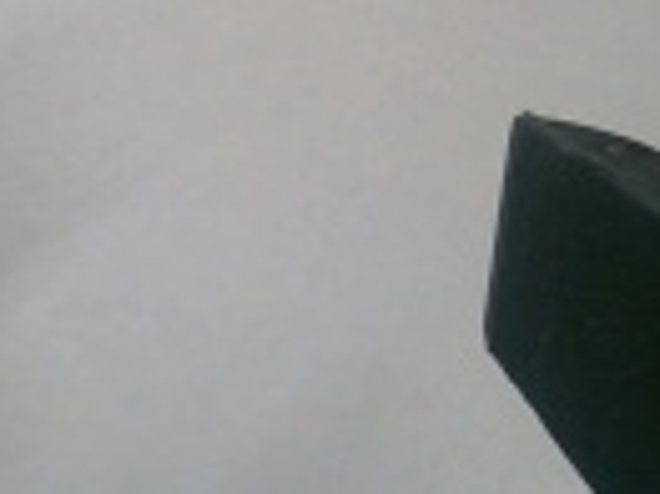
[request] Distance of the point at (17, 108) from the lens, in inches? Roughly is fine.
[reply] 6
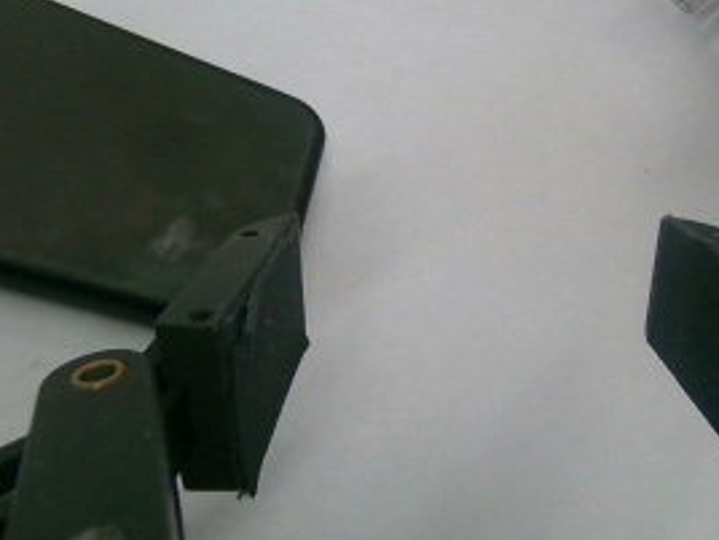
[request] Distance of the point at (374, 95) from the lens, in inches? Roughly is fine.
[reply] 8
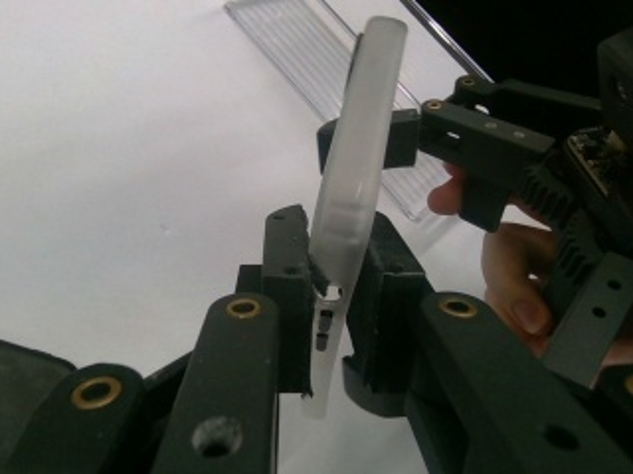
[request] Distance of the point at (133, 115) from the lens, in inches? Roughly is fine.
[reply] 11
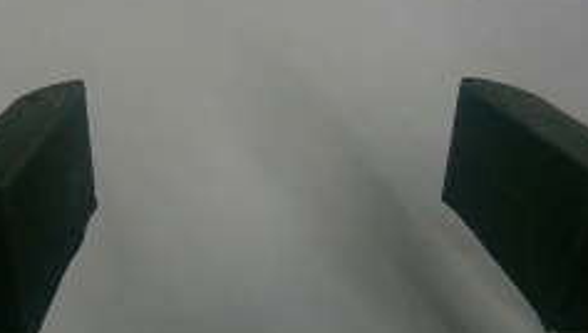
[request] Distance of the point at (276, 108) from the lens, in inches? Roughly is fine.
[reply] 6
